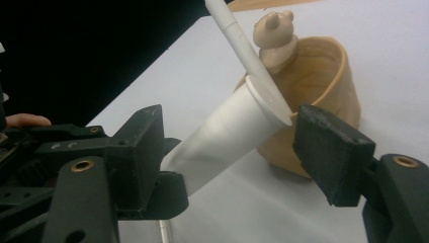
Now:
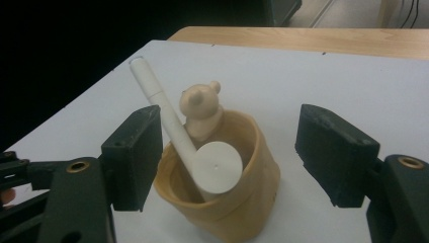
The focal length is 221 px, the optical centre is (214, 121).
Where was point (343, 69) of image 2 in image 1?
out of view
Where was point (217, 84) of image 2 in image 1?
[290, 13]
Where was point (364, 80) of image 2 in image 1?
out of view
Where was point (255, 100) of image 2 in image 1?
hidden
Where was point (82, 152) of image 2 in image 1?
hidden
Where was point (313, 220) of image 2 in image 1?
[404, 152]
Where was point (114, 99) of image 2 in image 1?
[173, 72]
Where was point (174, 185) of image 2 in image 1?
hidden
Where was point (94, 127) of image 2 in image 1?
[158, 96]
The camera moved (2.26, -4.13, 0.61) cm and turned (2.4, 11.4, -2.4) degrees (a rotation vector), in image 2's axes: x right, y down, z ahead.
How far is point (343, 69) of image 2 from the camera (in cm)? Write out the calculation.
Match in image 1: out of view, so can't triangulate
Depth: about 26.2 cm
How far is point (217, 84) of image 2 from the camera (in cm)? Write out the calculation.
Match in image 1: (290, 13)
Lens distortion: small
Corrected for the turn = (290, 13) rotated by (-2.4, -11.4, 2.4) degrees = (246, 31)
Parallax in y = 31 - 84 = -53 px
Pixels from centre = 31 - 121 = -90 px
Depth = (focal length * move down - pixels from centre * move ahead) / parallax = (221 * (-4.13) - (-90) * 0.61) / (-53) = (-912.73 - (-54.9)) / (-53) = -857.83 / (-53) = 16.2 cm
